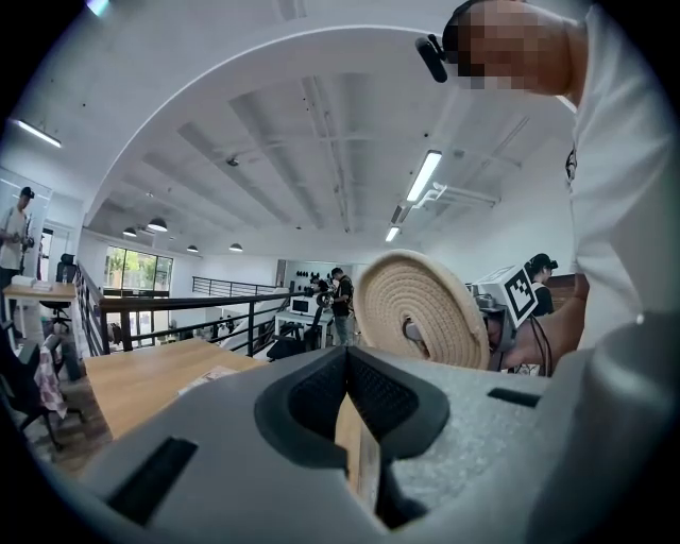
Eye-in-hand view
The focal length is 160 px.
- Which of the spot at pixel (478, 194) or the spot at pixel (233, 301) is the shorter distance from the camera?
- the spot at pixel (233, 301)
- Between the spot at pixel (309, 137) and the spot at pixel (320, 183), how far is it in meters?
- 1.42 m
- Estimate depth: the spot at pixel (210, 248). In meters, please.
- 6.17 m
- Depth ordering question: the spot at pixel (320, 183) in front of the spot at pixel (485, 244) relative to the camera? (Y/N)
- N
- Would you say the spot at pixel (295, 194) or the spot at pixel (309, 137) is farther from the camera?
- the spot at pixel (295, 194)
